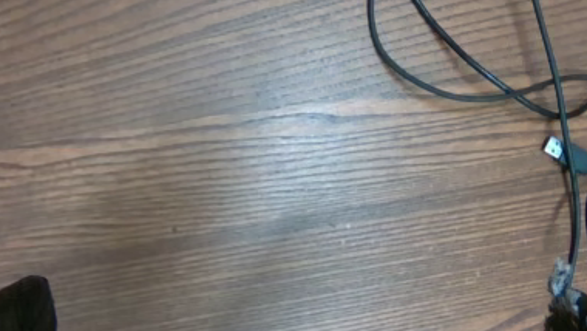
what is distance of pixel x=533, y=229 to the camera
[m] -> About 0.353 meters
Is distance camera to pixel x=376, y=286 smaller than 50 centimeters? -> Yep
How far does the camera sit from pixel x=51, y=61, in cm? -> About 31.7 centimeters
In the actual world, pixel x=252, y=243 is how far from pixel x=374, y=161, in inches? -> About 3.8 inches
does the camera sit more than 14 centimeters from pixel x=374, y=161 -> Yep
